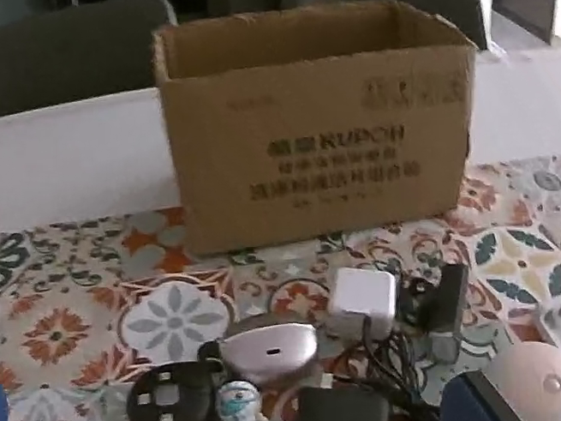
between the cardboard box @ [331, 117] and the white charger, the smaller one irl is the white charger.
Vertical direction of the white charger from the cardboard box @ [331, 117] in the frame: down
